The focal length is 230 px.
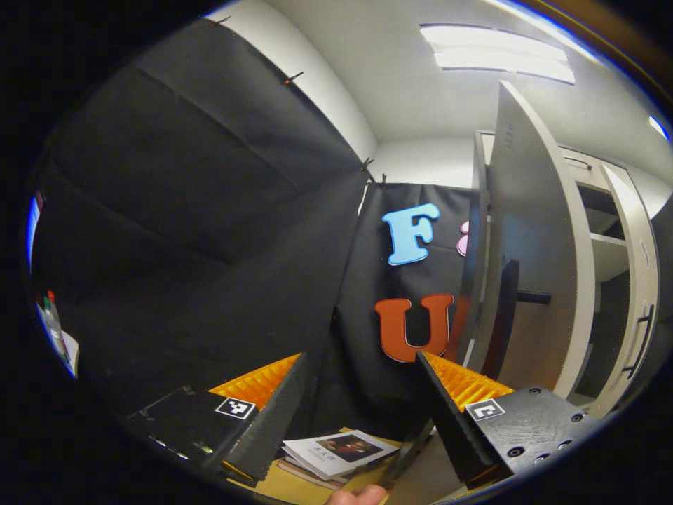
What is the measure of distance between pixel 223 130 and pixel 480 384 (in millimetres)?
705

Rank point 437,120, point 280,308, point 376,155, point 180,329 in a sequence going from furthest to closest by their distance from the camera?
point 376,155 > point 437,120 > point 280,308 > point 180,329

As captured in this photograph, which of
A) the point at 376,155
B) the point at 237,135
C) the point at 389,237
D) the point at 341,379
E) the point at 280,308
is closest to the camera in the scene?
the point at 237,135

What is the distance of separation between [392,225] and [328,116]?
1143mm

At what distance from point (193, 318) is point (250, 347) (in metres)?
0.201

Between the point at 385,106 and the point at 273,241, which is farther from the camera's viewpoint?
the point at 385,106

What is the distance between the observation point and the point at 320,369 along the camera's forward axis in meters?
0.756

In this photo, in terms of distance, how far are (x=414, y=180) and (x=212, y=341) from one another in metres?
1.765

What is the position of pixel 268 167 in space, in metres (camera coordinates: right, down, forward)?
(-0.215, -0.293, 0.627)

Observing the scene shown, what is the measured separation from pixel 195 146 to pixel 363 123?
1.849 m

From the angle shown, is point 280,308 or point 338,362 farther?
point 338,362

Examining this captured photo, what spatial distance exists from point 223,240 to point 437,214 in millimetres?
861

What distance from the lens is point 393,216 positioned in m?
1.009

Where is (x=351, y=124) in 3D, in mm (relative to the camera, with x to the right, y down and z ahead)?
(92, -1252, 1642)

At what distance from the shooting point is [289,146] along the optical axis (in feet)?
2.219

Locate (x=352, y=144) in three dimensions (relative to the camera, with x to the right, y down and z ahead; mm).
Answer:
(106, -1036, 1688)

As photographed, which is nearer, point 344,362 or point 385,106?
point 344,362

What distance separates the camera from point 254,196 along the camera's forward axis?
601 millimetres

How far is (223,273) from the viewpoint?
52.2 cm

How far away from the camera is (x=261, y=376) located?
101 mm

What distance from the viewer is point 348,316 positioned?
0.846m

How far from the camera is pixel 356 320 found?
83.6cm

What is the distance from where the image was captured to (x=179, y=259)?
428 mm
